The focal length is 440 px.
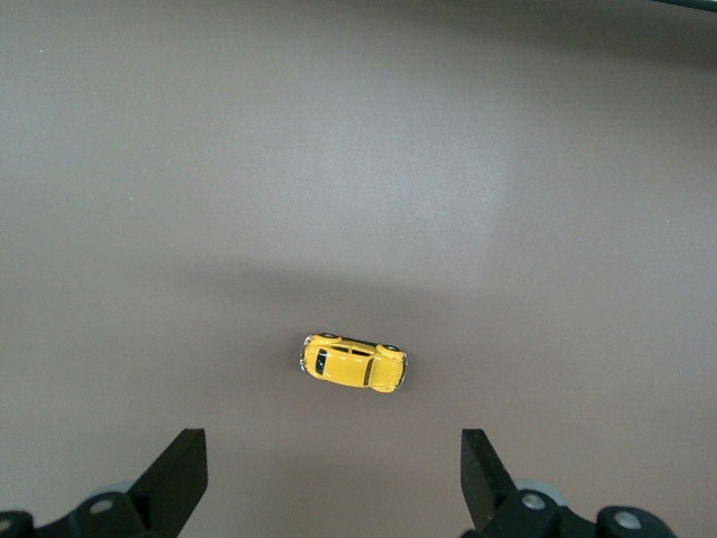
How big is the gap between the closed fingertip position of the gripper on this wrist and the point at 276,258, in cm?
31.9

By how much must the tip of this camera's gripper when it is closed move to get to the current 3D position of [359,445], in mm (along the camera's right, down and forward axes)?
(7, 131, 323)

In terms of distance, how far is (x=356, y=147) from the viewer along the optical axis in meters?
0.45

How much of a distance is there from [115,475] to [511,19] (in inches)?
25.69

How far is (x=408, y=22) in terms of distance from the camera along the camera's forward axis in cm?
43.5

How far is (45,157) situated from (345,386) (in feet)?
1.31

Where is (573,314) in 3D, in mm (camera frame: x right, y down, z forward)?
(229, 44, 470)

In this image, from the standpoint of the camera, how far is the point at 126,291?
0.47 m

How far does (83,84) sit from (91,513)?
477 millimetres

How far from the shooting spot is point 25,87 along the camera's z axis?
441 millimetres

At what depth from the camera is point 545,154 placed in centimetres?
45.0

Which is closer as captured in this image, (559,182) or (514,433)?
(559,182)

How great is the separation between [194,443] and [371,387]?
1.056 feet

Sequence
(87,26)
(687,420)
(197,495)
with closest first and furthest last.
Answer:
1. (197,495)
2. (87,26)
3. (687,420)

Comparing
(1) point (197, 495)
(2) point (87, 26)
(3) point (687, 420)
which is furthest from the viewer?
(3) point (687, 420)

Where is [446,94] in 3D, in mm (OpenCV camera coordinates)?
(86, -183, 443)

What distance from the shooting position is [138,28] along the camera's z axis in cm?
43.5

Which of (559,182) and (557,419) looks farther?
(557,419)

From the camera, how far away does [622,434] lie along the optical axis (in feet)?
1.59

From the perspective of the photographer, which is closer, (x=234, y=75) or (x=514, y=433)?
(x=234, y=75)

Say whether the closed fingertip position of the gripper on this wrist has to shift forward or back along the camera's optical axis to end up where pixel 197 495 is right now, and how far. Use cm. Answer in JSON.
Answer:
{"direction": "back", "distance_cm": 2.2}

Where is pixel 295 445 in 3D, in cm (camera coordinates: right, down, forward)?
(-7.5, 19.3, 48.6)

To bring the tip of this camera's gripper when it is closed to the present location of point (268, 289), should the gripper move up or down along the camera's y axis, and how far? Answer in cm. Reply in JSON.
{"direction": "up", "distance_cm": 4.5}

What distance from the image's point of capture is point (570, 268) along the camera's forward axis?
0.46m

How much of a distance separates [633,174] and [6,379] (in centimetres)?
71.5

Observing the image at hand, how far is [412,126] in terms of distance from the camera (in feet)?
1.47

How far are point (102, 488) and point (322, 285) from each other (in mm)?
345
